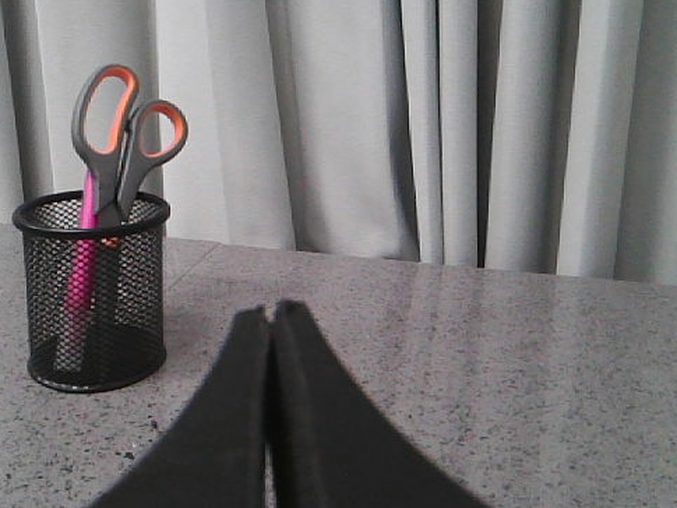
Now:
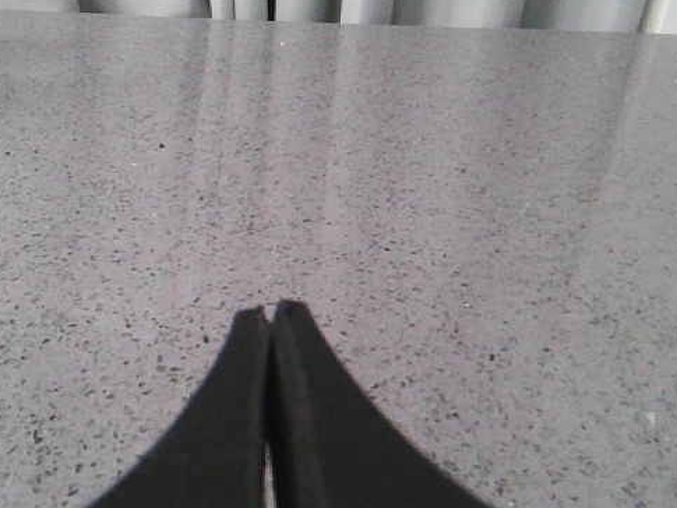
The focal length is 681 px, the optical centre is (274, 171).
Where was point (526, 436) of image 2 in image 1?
out of view
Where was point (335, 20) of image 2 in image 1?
[550, 270]
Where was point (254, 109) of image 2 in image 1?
[473, 382]
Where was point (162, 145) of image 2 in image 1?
hidden
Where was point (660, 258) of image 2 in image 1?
out of view
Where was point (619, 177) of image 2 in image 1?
out of view
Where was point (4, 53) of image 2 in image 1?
[232, 295]
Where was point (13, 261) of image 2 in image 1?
out of view
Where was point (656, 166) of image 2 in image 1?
out of view
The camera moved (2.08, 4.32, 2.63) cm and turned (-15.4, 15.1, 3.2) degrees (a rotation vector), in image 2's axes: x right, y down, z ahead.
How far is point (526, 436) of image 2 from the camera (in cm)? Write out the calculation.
In image 1: out of view, so can't triangulate
Estimated depth ≈ 19.8 cm
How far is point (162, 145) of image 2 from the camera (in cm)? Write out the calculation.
In image 1: hidden, so can't triangulate
Estimated depth ≈ 36.1 cm
